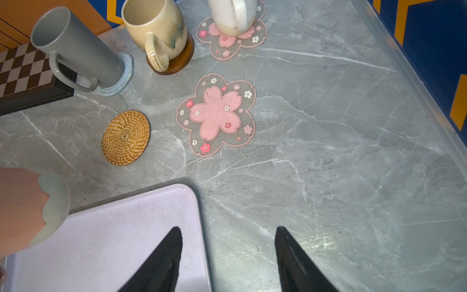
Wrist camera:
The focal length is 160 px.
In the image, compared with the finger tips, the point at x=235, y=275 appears lower.
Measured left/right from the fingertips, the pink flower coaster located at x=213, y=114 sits 31 mm to the left.
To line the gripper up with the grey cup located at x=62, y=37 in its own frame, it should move 269 mm to the left and 112 mm up.
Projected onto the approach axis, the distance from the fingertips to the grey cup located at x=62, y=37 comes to 239 mm.
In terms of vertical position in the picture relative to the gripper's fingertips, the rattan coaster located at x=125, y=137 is further up.
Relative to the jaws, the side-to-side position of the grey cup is 269 mm to the left.
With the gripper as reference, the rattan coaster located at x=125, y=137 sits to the left.
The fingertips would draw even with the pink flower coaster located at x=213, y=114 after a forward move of 231 mm.
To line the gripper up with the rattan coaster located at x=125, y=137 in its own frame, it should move 207 mm to the left and 49 mm down.
